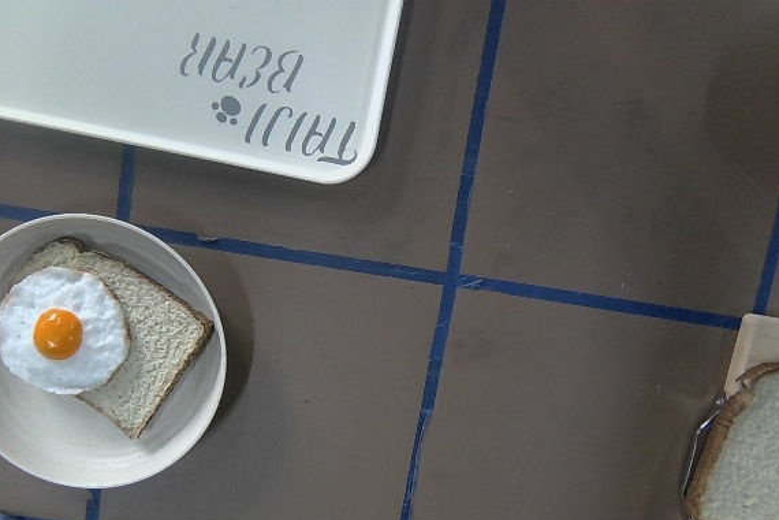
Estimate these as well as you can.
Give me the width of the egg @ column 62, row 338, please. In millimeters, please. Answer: ~95 mm
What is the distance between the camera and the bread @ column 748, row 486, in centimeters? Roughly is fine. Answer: ~48 cm
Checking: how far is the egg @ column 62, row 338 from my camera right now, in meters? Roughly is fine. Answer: ~0.44 m
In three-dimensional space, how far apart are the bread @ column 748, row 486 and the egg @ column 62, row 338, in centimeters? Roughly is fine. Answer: ~51 cm
